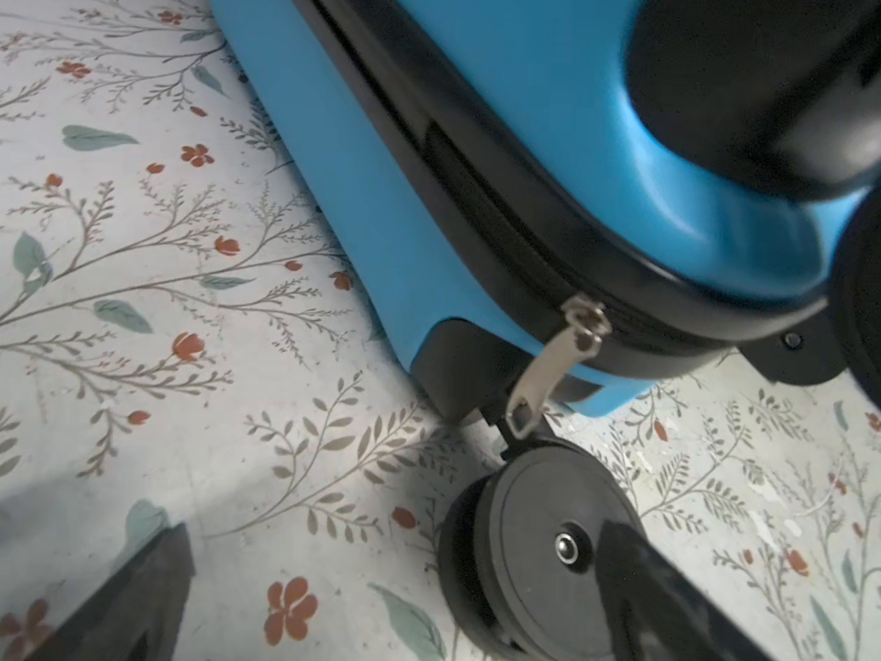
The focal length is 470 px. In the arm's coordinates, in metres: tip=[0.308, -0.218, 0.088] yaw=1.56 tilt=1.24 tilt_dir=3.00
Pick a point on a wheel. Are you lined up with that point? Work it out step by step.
Wheel: pixel (549, 500)
Going straight down, the gripper lands at: (304, 627)
Offset right in the image ≈ 0.065 m
Offset up in the image ≈ 0.028 m
Image right, in the arm's axes = (cos(yaw), sin(yaw)) = (cos(1.56), sin(1.56)) = (0.011, 1.000)
Image up, in the arm's axes = (-sin(yaw), cos(yaw)) = (-1.000, 0.011)
Move = offset right × image right + offset up × image up = 0.065 × (0.011, 1.000) + 0.028 × (-1.000, 0.011) = (-0.027, 0.065) m
New position = tip + move = (0.308, -0.218) + (-0.027, 0.065) = (0.281, -0.153) m
Length of the move = √((-0.027)² + 0.065²) = 0.070 m
Lined up (within 0.02 m)? 0.070 ≥ 0.02, so no
